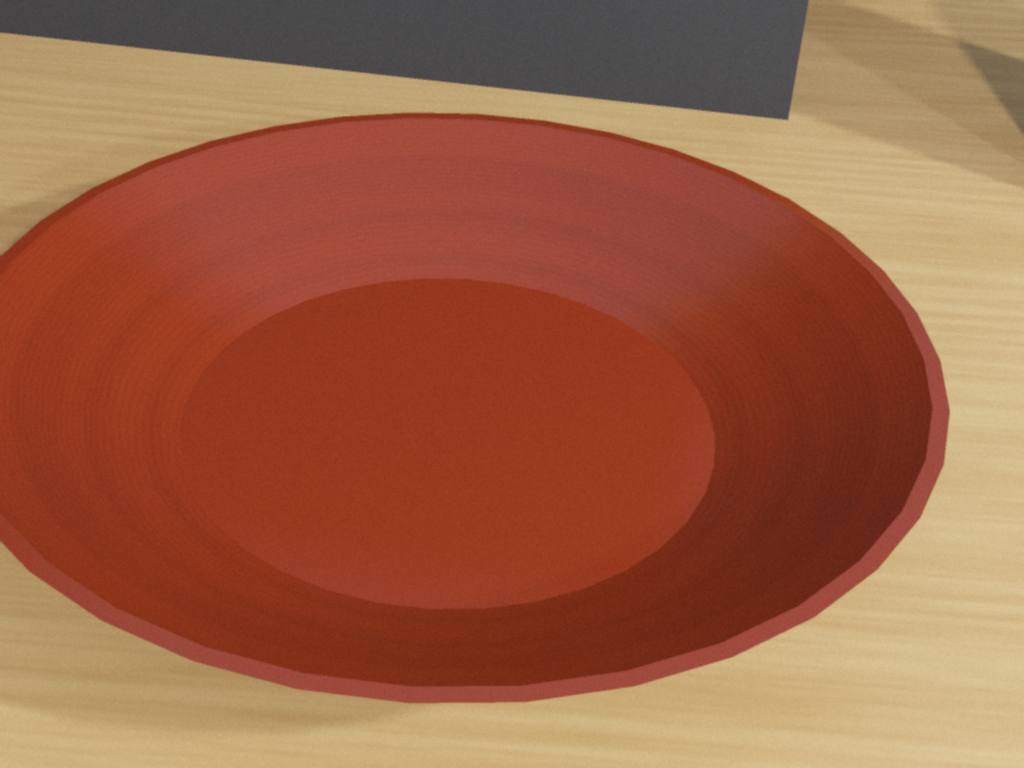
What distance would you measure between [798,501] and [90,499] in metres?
0.118

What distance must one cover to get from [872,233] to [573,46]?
9.8cm

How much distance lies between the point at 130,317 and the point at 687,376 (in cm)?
11.0

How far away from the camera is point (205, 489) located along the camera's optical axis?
26.7cm

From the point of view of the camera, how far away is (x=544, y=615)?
9.55 inches

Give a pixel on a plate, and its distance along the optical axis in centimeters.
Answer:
[455,408], 29.0 centimeters

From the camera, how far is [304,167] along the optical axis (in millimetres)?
333

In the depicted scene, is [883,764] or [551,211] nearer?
[883,764]

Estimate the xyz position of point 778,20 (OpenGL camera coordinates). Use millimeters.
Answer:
(68, 93, -390)

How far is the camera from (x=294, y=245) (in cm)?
32.4

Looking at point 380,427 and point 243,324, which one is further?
point 243,324

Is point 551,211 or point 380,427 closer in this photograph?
point 380,427

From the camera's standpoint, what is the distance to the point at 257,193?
32.6cm

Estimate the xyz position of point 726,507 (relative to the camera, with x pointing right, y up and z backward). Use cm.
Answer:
(3.8, -2.2, -26.6)

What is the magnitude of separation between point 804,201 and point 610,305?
0.077 m

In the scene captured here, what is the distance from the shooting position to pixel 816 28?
45.7cm

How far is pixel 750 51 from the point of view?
1.301 ft

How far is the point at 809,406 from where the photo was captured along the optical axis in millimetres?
282
